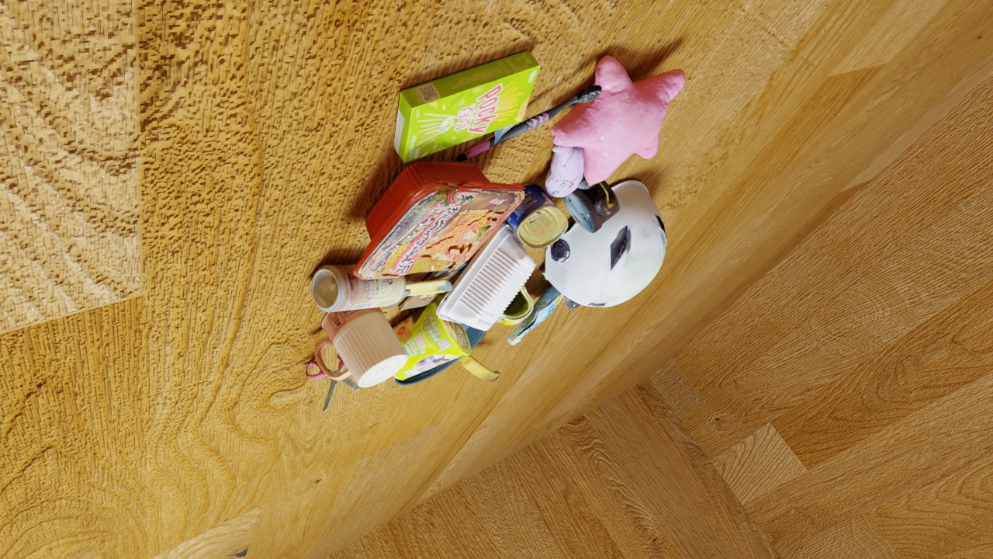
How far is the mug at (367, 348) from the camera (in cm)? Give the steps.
Endpoints: (315, 356), (407, 356)
True span ≈ 13.0 cm
Apparent span = 407 − 315 = 92 px
Focal length ≈ 710 px
Depth = focal length × true span / apparent span = 710 × 13.0 / 92 = 100.3 cm
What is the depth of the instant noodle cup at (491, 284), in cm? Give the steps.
Endpoints: (509, 226), (439, 318)
True span ≈ 17.9 cm
Apparent span = √((509 − 439)² + (318 − 226)²) = 116 px
Depth = focal length × true span / apparent span = 710 × 17.9 / 116 = 109.6 cm
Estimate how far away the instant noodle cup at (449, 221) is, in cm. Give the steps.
Endpoints: (467, 162), (366, 279)
True span ≈ 18.1 cm
Apparent span = √((467 − 366)² + (279 − 162)²) = 155 px
Depth = focal length × true span / apparent span = 710 × 18.1 / 155 = 82.9 cm
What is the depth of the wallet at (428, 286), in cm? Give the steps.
Endpoints: (398, 310), (467, 262)
True span ≈ 12.5 cm
Apparent span = √((467 − 398)² + (310 − 262)²) = 84 px
Depth = focal length × true span / apparent span = 710 × 12.5 / 84 = 105.7 cm
